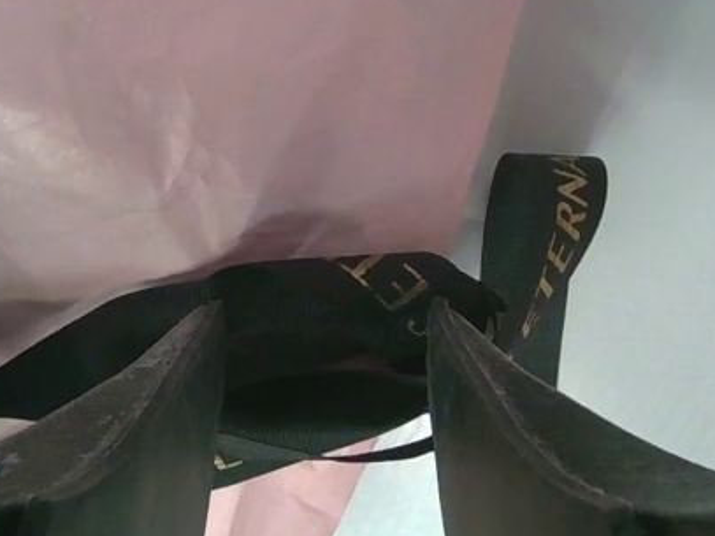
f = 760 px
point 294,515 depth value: 20 centimeters
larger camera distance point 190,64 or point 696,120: point 696,120
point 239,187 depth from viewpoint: 15 centimeters
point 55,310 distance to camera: 16 centimeters
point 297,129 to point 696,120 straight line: 11 centimeters
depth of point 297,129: 15 centimeters
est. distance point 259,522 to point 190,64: 12 centimeters
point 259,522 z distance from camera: 20 centimeters
